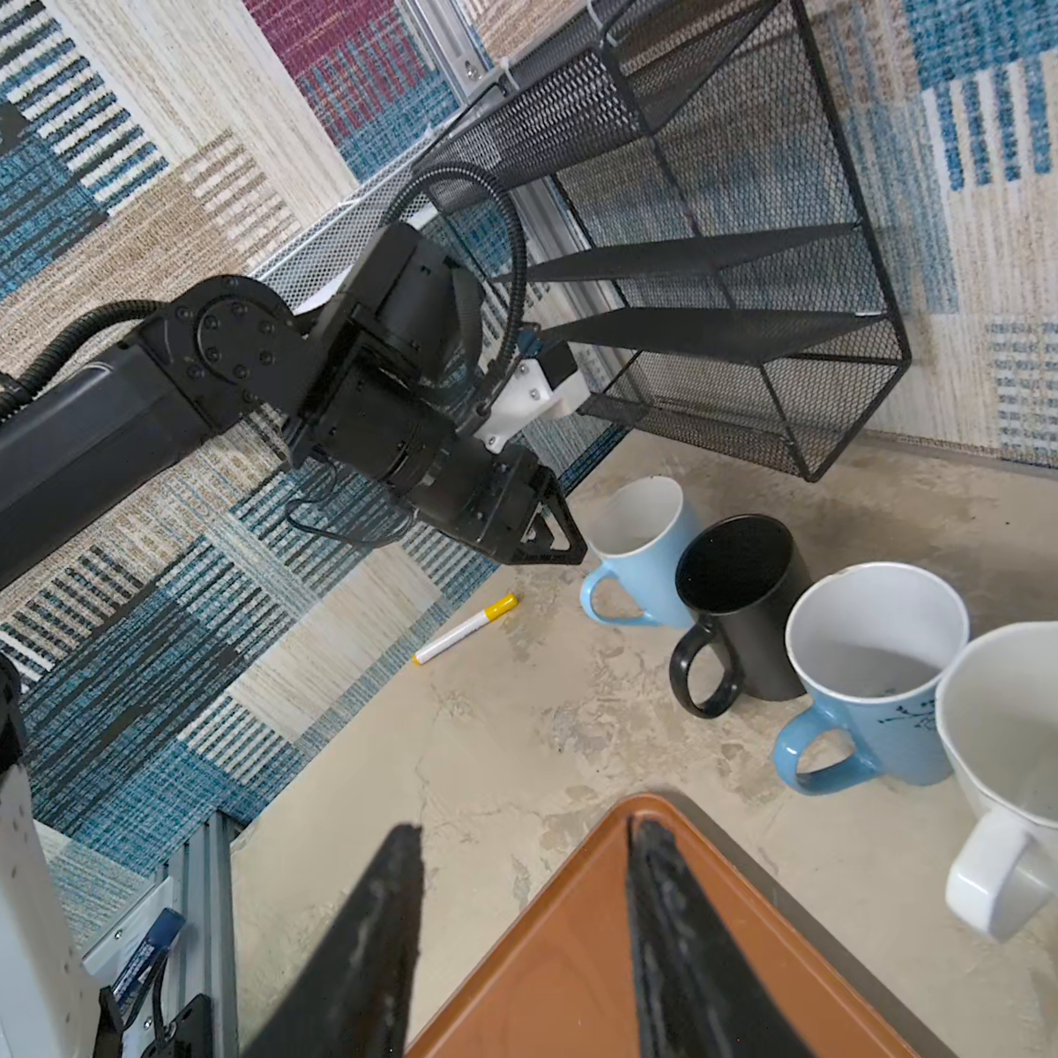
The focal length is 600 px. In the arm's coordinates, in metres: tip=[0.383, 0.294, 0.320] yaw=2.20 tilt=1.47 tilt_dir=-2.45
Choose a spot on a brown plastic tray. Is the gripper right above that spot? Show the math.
Brown plastic tray: at (544, 1001)
Where the gripper would land: below the image
Error right in the image ~ -0.162 m
Error up in the image ~ 0.103 m
Image right, in the arm's axes = (cos(yaw), sin(yaw)) = (cos(2.20), sin(2.20)) = (-0.589, 0.808)
Image up, in the arm's axes = (-sin(yaw), cos(yaw)) = (-0.808, -0.589)
Move = error right * image right + error up * image up = -0.162 * (-0.589, 0.808) + 0.103 * (-0.808, -0.589) = (0.012, -0.192) m
New position = tip + move = (0.383, 0.294) + (0.012, -0.192) = (0.395, 0.102) m
Distance to move = sqrt(0.012**2 + (-0.192)**2) = 0.192 m
Lined up (within 0.02 m)? 0.192 >= 0.02, so no
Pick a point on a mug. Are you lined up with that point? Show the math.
Mug: at (879, 626)
Where the gripper would land: below the image
Error right in the image ~ 0.105 m
Error up in the image ~ 0.201 m
Image right, in the arm's axes = (cos(yaw), sin(yaw)) = (cos(2.20), sin(2.20)) = (-0.589, 0.808)
Image up, in the arm's axes = (-sin(yaw), cos(yaw)) = (-0.808, -0.589)
Move = error right * image right + error up * image up = 0.105 * (-0.589, 0.808) + 0.201 * (-0.808, -0.589) = (-0.224, -0.034) m
New position = tip + move = (0.383, 0.294) + (-0.224, -0.034) = (0.159, 0.260) m
Distance to move = sqrt((-0.224)**2 + (-0.034)**2) = 0.227 m
Lined up (within 0.02 m)? 0.227 >= 0.02, so no
